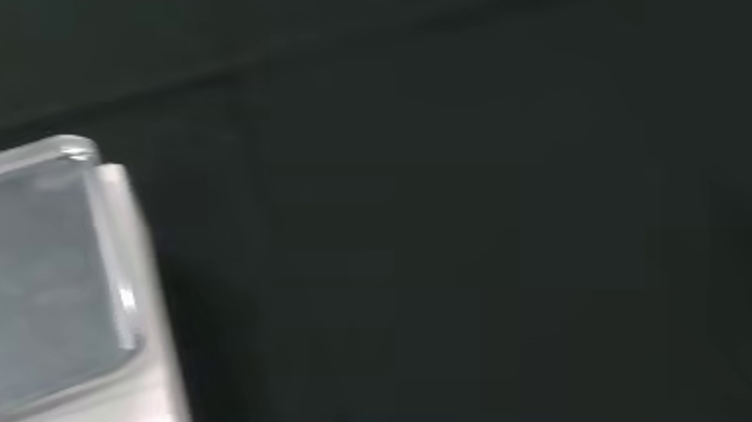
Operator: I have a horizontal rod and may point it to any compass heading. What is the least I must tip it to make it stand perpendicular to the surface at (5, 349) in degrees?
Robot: 86
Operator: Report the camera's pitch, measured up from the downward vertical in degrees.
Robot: 47
